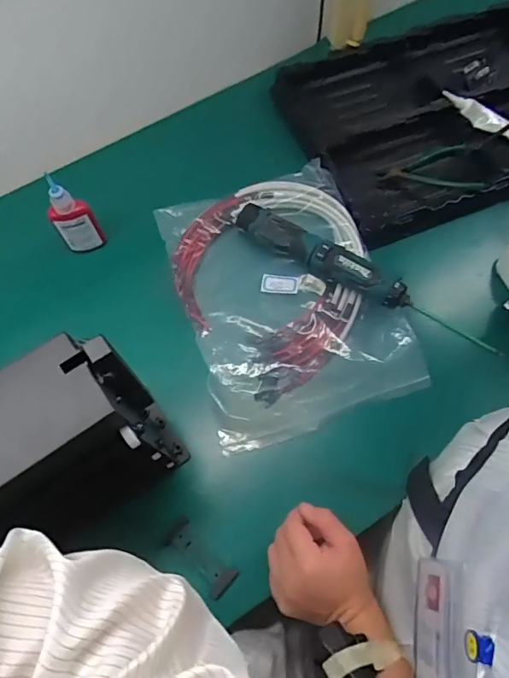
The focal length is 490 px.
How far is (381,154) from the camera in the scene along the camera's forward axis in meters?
0.797

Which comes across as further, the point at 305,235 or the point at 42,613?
the point at 305,235

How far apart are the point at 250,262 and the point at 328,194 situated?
0.497 feet

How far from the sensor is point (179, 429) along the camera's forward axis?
62.8 centimetres

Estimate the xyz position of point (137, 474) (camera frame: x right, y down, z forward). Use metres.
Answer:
(-0.138, 0.159, 0.575)

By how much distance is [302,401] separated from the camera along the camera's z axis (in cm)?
63.2

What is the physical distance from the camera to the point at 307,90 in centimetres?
82.7

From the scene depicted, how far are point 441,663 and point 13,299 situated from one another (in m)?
0.850

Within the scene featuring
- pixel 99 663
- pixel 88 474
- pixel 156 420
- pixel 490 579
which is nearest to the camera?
pixel 99 663

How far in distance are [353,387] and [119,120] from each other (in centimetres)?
124.5

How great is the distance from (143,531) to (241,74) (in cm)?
107.8

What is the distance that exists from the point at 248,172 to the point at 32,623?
693 mm

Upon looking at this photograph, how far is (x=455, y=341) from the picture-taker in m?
0.661

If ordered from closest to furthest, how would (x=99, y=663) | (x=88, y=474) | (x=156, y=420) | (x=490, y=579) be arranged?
(x=99, y=663), (x=490, y=579), (x=88, y=474), (x=156, y=420)

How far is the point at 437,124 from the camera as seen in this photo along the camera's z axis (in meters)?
0.772

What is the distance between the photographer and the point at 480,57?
0.830 meters

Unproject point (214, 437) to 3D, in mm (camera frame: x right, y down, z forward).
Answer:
(-51, 126, 624)

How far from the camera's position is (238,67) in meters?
1.142

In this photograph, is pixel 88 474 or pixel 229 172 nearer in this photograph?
pixel 88 474

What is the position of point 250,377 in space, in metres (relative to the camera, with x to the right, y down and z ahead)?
(-0.005, 0.051, 0.638)

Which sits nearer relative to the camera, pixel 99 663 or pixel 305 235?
pixel 99 663

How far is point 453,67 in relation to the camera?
2.736ft

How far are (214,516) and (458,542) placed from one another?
29.7 cm
